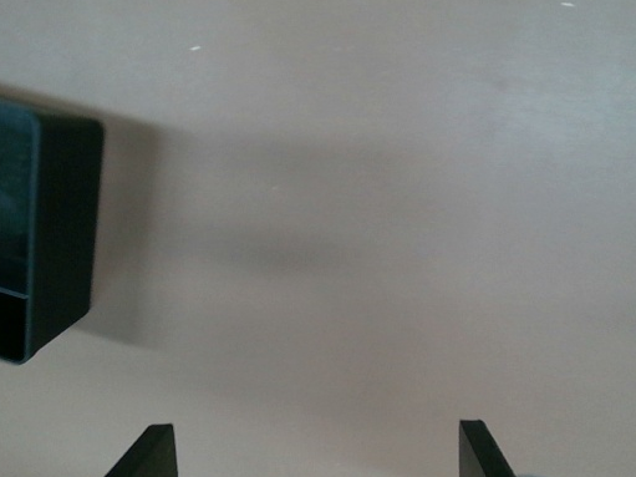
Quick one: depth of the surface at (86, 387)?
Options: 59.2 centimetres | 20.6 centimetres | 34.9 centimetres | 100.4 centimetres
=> 59.2 centimetres
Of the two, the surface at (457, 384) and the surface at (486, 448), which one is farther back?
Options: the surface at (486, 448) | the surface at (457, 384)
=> the surface at (457, 384)
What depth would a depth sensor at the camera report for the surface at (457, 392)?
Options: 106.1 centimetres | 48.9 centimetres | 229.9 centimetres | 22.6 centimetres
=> 48.9 centimetres
